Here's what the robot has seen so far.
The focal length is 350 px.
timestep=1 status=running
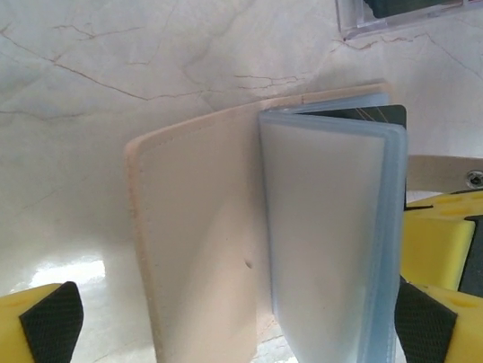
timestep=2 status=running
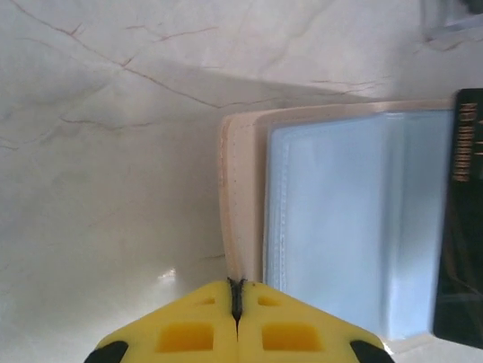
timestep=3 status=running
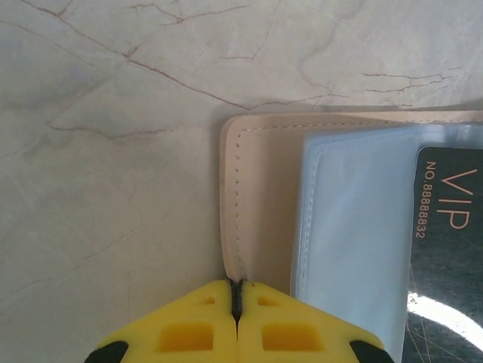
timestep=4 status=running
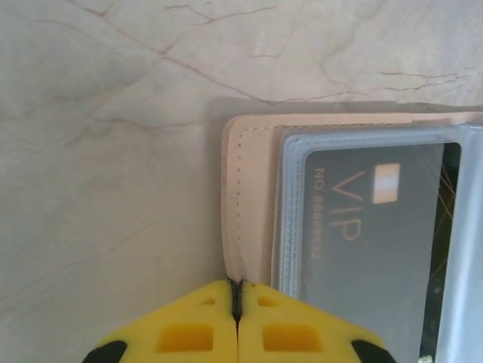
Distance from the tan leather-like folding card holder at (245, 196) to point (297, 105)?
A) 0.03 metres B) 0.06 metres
A) 0.03 metres
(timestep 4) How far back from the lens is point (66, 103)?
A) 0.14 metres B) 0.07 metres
B) 0.07 metres
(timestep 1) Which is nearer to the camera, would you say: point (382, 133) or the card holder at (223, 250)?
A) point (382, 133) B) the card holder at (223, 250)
A) point (382, 133)
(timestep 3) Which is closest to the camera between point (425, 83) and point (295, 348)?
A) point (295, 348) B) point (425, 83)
A) point (295, 348)
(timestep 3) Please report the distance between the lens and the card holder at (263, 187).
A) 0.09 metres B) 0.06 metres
A) 0.09 metres
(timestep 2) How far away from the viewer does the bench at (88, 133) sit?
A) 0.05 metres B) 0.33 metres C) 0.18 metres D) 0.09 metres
D) 0.09 metres
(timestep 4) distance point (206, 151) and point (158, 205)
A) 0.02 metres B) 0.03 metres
A) 0.02 metres
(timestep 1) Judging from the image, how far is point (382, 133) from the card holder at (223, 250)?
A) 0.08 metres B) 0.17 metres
A) 0.08 metres
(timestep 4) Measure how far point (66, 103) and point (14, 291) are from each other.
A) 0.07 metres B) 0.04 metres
B) 0.04 metres
